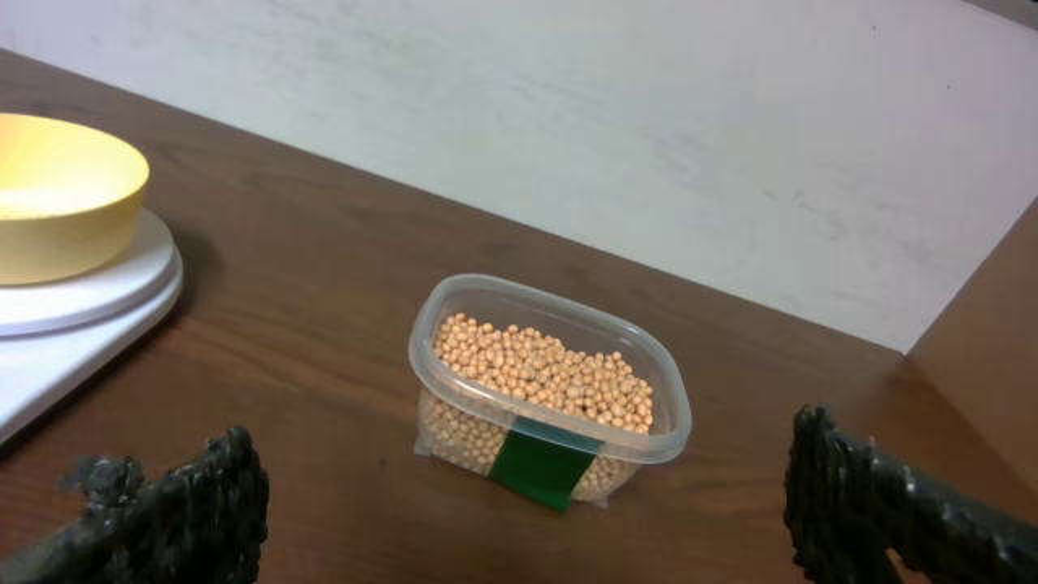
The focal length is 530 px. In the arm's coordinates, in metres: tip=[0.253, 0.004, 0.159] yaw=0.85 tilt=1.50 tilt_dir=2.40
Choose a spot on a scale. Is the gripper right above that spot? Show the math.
Scale: at (67, 351)
Spot straight below the gripper: below the image
Gap right in the image: about -0.188 m
Gap up in the image: about 0.143 m
Image right, in the arm's axes = (cos(yaw), sin(yaw)) = (cos(0.85), sin(0.85)) = (0.660, 0.751)
Image up, in the arm's axes = (-sin(yaw), cos(yaw)) = (-0.751, 0.660)
Move = gap right * image right + gap up * image up = -0.188 * (0.660, 0.751) + 0.143 * (-0.751, 0.660) = (-0.231, -0.047) m
Goal = tip + move = (0.253, 0.004) + (-0.231, -0.047) = (0.022, -0.043) m
Length of the move = sqrt((-0.231)^2 + (-0.047)^2) = 0.236 m
Lined up (within 0.02 m)? 0.236 >= 0.02, so no
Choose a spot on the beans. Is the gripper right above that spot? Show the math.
Beans: at (544, 372)
Spot straight below the gripper: below the image
Gap right in the image: about 0.049 m
Gap up in the image: about 0.176 m
Image right, in the arm's axes = (cos(yaw), sin(yaw)) = (cos(0.85), sin(0.85)) = (0.660, 0.751)
Image up, in the arm's axes = (-sin(yaw), cos(yaw)) = (-0.751, 0.660)
Move = gap right * image right + gap up * image up = 0.049 * (0.660, 0.751) + 0.176 * (-0.751, 0.660) = (-0.100, 0.153) m
Goal = tip + move = (0.253, 0.004) + (-0.100, 0.153) = (0.153, 0.157) m
Length of the move = sqrt((-0.100)^2 + 0.153^2) = 0.183 m
Lined up (within 0.02 m)? 0.183 >= 0.02, so no
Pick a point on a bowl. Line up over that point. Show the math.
Bowl: at (47, 193)
Spot straight below the gripper: below the image
Gap right in the image: about -0.258 m
Gap up in the image: about 0.232 m
Image right, in the arm's axes = (cos(yaw), sin(yaw)) = (cos(0.85), sin(0.85)) = (0.660, 0.751)
Image up, in the arm's axes = (-sin(yaw), cos(yaw)) = (-0.751, 0.660)
Move = gap right * image right + gap up * image up = -0.258 * (0.660, 0.751) + 0.232 * (-0.751, 0.660) = (-0.345, -0.041) m
Goal = tip + move = (0.253, 0.004) + (-0.345, -0.041) = (-0.092, -0.037) m
Length of the move = sqrt((-0.345)^2 + (-0.041)^2) = 0.347 m
Lined up to begin with (within 0.02 m)? 0.347 >= 0.02, so no
